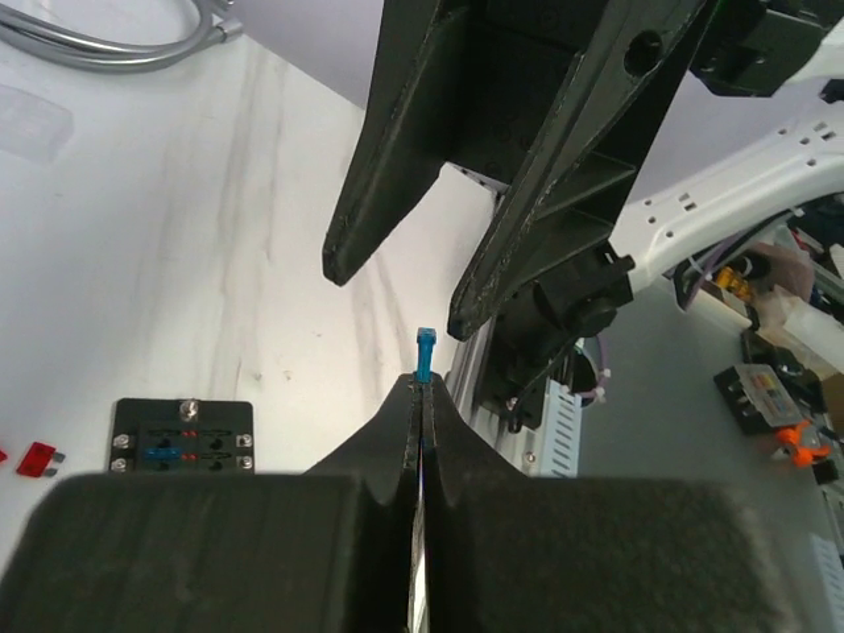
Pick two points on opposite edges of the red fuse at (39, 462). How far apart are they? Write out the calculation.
Physical span ≈ 2.0 cm
Opposite edges: (25, 454), (55, 472)
Span in the image = sqrt((55 - 25)^2 + (472 - 454)^2) = 35 px
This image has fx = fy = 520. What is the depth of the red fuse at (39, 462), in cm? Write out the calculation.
Depth = focal length * physical span / span in the image = 520 * 2.0 / 35 = 29.7 cm
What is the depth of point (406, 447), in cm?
9.2
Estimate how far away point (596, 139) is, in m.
0.130
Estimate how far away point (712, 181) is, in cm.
40.7
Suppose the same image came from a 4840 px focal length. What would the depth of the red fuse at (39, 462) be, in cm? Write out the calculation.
Depth = focal length * physical span / span in the image = 4840 * 2.0 / 35 = 276.6 cm
